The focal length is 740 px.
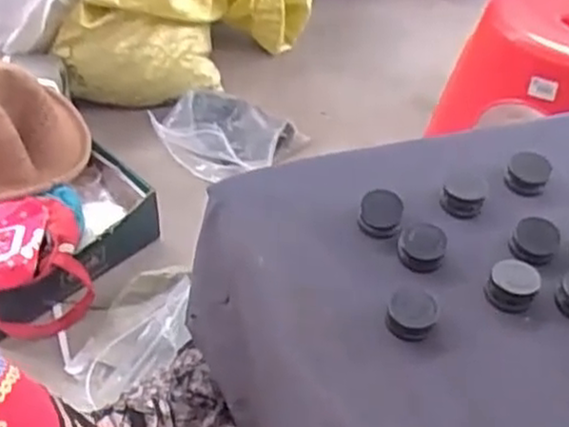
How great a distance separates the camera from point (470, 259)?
0.549 metres

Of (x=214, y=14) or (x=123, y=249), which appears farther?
(x=214, y=14)

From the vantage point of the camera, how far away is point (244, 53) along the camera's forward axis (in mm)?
1606

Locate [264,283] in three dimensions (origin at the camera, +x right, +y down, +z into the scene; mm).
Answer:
(-14, 50, 525)

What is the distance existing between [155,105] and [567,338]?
3.190 ft

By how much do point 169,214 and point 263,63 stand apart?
0.473 metres

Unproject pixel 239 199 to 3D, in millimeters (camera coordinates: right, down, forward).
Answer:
(-35, -11, 571)

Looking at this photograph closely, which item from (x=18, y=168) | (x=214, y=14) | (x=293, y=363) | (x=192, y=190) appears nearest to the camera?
(x=293, y=363)

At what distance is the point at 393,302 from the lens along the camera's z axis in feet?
1.631

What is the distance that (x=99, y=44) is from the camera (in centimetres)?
129.3

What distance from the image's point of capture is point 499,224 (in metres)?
0.571

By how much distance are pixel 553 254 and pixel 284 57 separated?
44.02 inches

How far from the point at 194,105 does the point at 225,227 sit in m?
0.801

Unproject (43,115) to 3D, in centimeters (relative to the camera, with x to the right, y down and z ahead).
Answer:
(-37.1, -15.1, 111.9)

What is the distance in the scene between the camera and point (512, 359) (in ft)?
1.622

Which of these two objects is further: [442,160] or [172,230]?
[172,230]

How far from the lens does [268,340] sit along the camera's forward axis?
48.5cm

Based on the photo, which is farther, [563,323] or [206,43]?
[206,43]

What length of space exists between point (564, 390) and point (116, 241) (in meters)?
0.747

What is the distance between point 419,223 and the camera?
21.39 inches

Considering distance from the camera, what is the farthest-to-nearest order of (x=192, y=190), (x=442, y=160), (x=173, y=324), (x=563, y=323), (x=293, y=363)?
1. (x=192, y=190)
2. (x=173, y=324)
3. (x=442, y=160)
4. (x=563, y=323)
5. (x=293, y=363)

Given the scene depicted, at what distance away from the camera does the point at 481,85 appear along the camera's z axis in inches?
49.97

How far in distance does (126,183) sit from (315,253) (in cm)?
66.3
